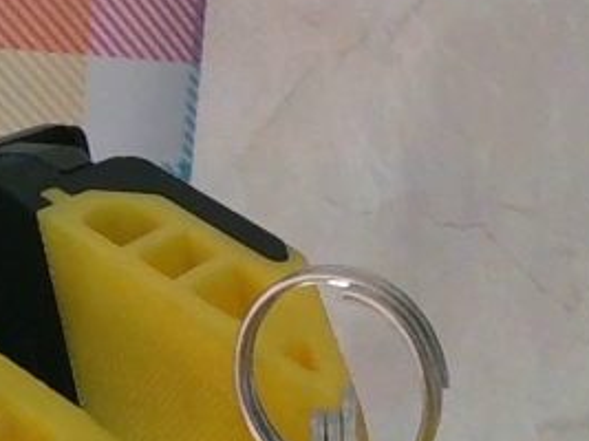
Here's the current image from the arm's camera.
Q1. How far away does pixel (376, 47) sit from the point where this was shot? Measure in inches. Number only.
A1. 17

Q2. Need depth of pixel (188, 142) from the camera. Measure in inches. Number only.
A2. 30

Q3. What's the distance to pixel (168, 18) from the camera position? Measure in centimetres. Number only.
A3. 72

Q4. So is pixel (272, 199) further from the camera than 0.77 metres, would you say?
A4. no

